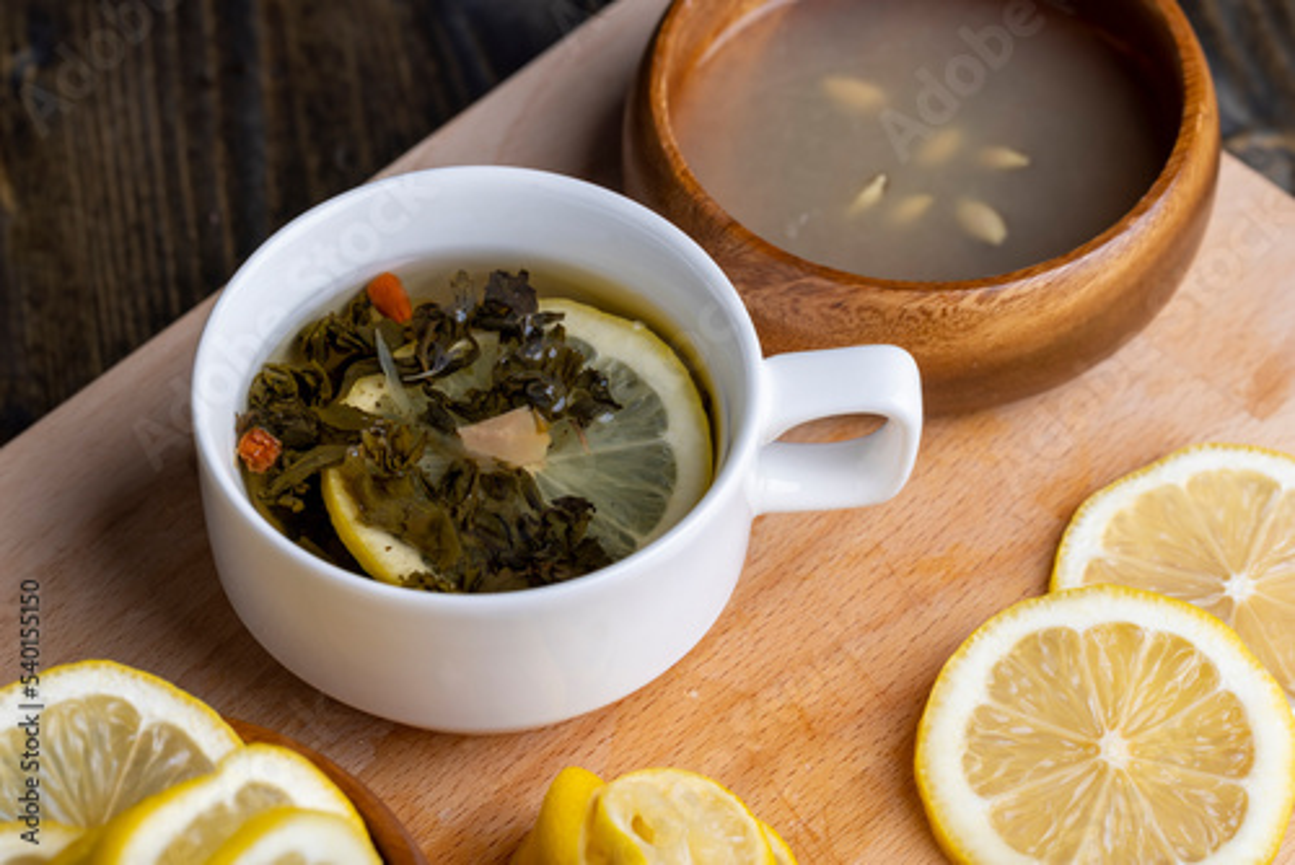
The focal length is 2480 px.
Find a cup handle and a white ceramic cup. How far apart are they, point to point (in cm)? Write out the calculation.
Cup handle: at (832, 400), depth ≈ 44.1 cm
White ceramic cup: at (581, 612), depth ≈ 42.1 cm
Gap across the image ≈ 5.7 cm
Depth gap = 44.1 - 42.1 = 2.0 cm
Straight-line distance = sqrt(gap across the image^2 + depth gap^2) = sqrt(5.7^2 + 2.0^2) = 6.0 cm
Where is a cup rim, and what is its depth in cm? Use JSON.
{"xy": [480, 602], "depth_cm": 41.4}
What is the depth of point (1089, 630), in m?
0.466
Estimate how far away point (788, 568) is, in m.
0.488
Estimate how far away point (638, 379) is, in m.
0.468
